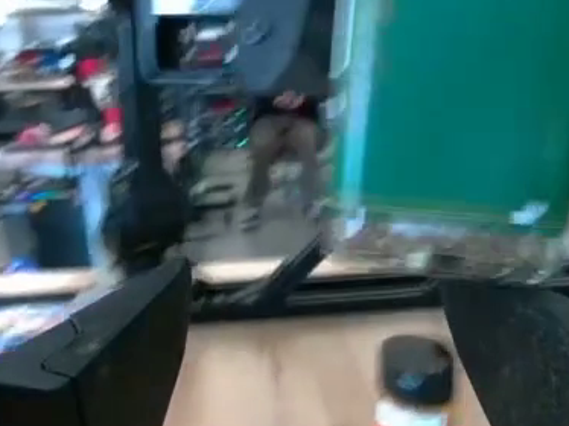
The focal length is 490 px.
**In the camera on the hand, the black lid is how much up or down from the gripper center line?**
Down 13.7 cm

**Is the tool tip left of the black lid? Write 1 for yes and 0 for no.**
1

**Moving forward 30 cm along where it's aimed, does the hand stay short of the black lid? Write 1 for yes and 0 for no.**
0

